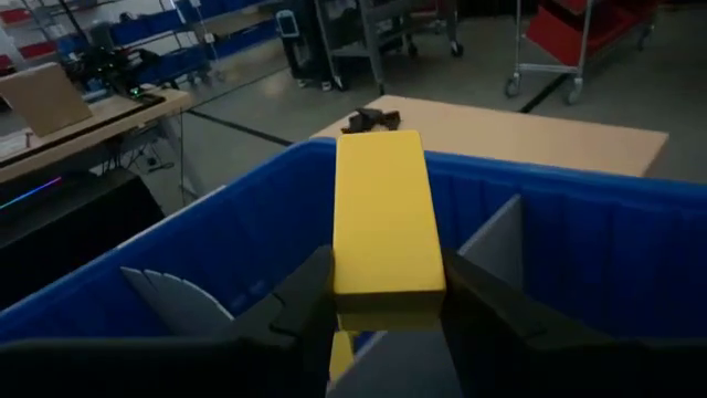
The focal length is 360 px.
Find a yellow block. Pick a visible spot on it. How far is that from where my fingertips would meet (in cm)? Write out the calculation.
Where the fingertips would meet: pixel (389, 264), depth: about 11.0 cm
Yellow block: pixel (380, 216), depth: about 10.2 cm
Ahead = object depth - fingertip depth = 10.2 - 11.0 = -0.8 cm
Right of the fingertips: about -0.3 cm
Down from the fingertips: about -1.5 cm
Total distance = sqrt(ahead^2 + right^2 + down^2) = sqrt((-0.8)^2 + (-0.3)^2 + (-1.5)^2) = 1.7 cm
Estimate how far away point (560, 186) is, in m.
0.260
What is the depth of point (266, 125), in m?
3.113
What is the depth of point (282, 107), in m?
3.410
